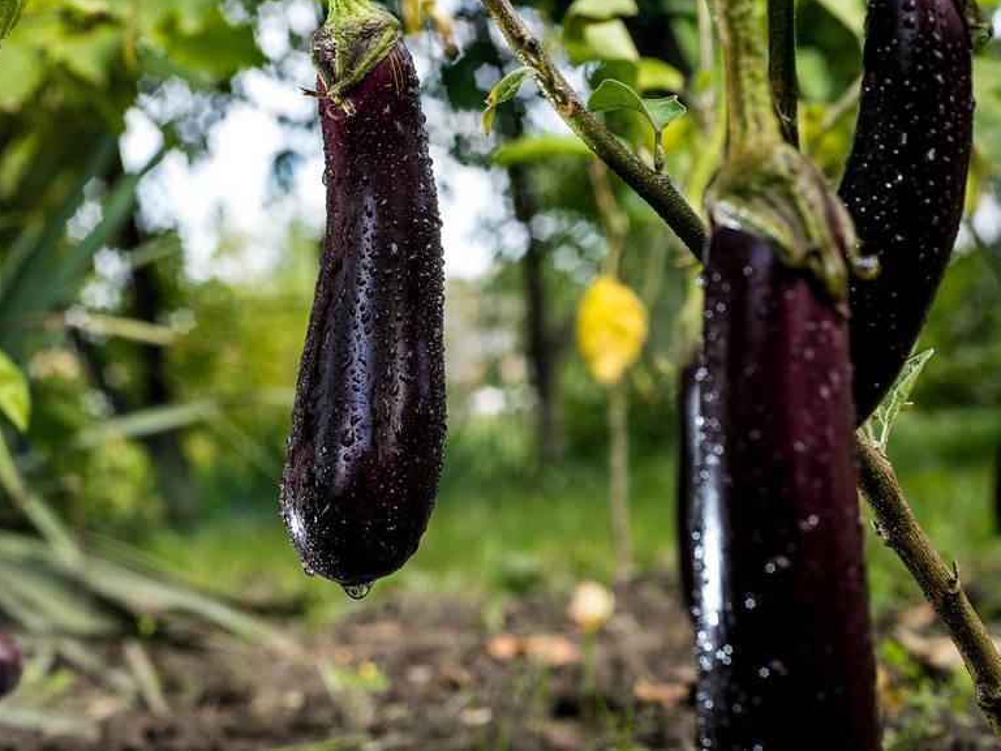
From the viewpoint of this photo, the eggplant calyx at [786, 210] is 53 cm away.
